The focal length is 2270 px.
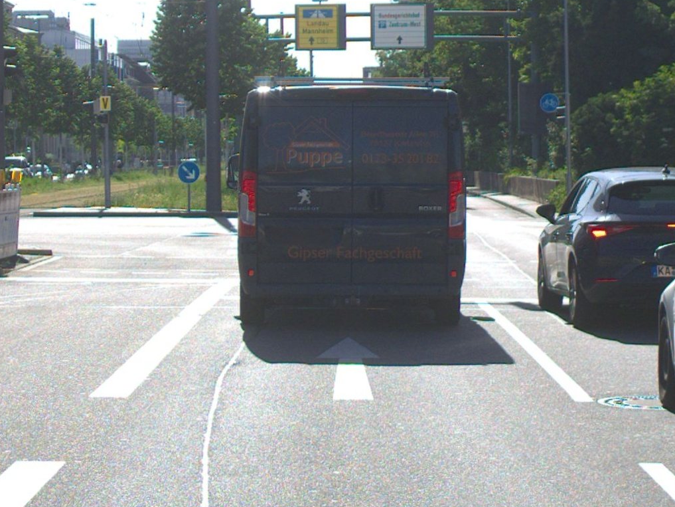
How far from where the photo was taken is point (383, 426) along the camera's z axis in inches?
522

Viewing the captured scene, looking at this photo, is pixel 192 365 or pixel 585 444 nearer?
pixel 585 444

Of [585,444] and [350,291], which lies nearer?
[585,444]

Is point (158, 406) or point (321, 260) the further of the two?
point (321, 260)

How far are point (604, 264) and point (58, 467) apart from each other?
9887mm

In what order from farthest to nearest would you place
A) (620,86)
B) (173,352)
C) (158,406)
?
1. (620,86)
2. (173,352)
3. (158,406)

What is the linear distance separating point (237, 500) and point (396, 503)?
2.38 feet

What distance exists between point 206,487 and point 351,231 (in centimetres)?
951

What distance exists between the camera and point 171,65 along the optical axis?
227ft

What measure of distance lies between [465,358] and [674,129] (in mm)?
50620

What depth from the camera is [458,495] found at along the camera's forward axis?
1062 cm

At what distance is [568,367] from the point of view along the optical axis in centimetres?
1706

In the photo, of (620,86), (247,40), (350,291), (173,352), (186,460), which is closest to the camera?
(186,460)

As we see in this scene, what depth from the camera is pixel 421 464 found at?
11.7 meters

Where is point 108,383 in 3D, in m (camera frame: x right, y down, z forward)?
(-1.56, 0.88, 15.49)

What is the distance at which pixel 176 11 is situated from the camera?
6846 cm

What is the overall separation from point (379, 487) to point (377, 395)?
417 centimetres

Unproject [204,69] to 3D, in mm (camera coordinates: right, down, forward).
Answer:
(-4008, -5508, 68359)

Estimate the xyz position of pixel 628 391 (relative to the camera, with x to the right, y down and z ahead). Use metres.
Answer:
(1.93, 0.91, 15.24)

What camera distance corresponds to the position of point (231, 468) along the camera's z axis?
11.4 m

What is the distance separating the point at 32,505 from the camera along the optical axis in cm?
1009

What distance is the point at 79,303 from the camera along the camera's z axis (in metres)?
23.8

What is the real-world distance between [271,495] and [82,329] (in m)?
9.64
